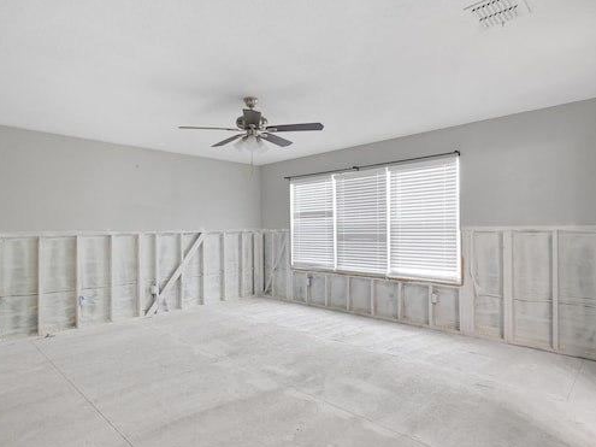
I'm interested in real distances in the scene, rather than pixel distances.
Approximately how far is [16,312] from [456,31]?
20.6ft

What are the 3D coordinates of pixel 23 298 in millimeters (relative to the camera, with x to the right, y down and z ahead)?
(-3991, 1085, 4939)

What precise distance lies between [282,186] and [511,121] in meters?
4.37

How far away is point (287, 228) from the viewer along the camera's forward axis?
7760 mm

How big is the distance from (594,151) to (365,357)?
141 inches

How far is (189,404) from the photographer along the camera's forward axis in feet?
10.2

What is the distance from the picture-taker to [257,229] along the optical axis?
8.24 meters

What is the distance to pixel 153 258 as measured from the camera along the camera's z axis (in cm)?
639

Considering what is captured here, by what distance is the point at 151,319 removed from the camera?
19.7ft

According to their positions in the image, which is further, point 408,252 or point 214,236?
point 214,236

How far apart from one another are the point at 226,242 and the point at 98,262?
2.57 metres

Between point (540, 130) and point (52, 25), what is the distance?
5.31 m

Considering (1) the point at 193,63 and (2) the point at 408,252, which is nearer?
(1) the point at 193,63

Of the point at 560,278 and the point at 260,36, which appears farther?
the point at 560,278

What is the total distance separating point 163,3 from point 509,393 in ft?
14.1

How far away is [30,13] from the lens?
7.73 ft

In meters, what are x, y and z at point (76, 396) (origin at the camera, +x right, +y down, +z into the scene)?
(-2.07, 1.61, 3.19)

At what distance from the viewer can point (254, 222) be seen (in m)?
8.22

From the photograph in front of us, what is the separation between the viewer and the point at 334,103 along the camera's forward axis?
4.28 m

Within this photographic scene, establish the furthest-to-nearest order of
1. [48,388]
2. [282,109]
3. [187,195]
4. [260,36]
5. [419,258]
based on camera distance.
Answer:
[187,195], [419,258], [282,109], [48,388], [260,36]

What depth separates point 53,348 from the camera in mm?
4516

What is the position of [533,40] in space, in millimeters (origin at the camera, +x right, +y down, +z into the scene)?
(1883, -1468, 2999)

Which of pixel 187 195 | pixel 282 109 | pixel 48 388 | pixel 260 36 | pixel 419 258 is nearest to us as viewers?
pixel 260 36
